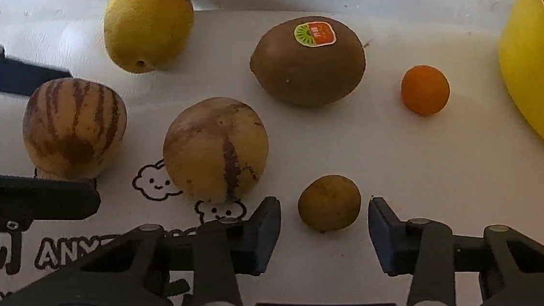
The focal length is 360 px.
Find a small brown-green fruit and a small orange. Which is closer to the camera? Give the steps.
Small brown-green fruit: at (329, 203), depth: about 15.8 cm
Small orange: at (424, 89), depth: about 22.6 cm
Compare the depths: 15.8 < 22.6
Answer: small brown-green fruit
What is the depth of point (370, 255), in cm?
16.8
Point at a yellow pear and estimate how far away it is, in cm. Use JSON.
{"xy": [149, 22], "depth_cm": 16.7}
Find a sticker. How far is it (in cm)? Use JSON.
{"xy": [315, 33], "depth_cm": 18.4}
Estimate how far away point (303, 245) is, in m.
0.163
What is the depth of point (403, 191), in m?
0.197
